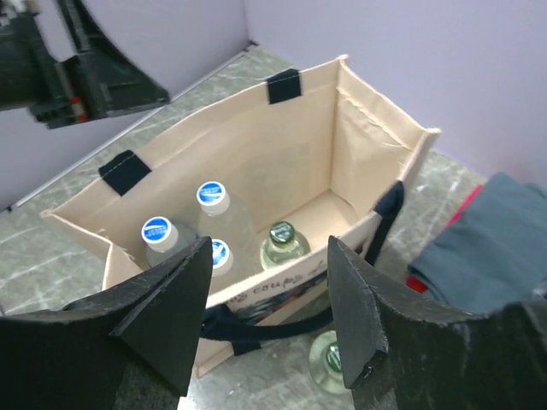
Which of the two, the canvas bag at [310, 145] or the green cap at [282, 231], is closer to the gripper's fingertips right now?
green cap
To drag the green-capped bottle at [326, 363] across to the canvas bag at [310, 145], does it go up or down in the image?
up
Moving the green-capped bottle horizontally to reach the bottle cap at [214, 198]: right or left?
left
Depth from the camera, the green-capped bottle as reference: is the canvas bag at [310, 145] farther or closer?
farther
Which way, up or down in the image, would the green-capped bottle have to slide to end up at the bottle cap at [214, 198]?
up
